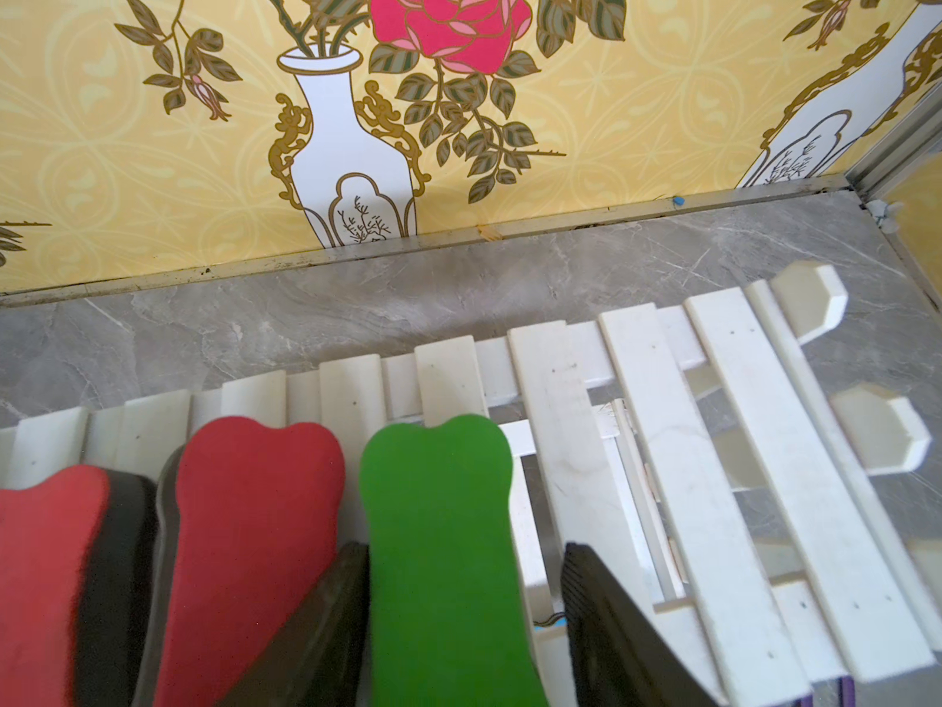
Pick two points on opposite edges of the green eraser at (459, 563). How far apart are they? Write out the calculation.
Physical span ≈ 3.3 cm
Edges: (370, 568), (516, 560)
Apparent span = √((516 - 370)² + (568 - 560)²) = 146 px
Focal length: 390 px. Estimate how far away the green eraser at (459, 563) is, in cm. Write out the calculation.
Depth = focal length × physical span / apparent span = 390 × 3.3 / 146 = 8.8 cm
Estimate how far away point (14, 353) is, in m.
0.446
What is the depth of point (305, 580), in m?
0.089
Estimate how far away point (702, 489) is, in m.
0.112
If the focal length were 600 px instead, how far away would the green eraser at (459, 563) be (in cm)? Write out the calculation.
Depth = focal length × physical span / apparent span = 600 × 3.3 / 146 = 13.6 cm
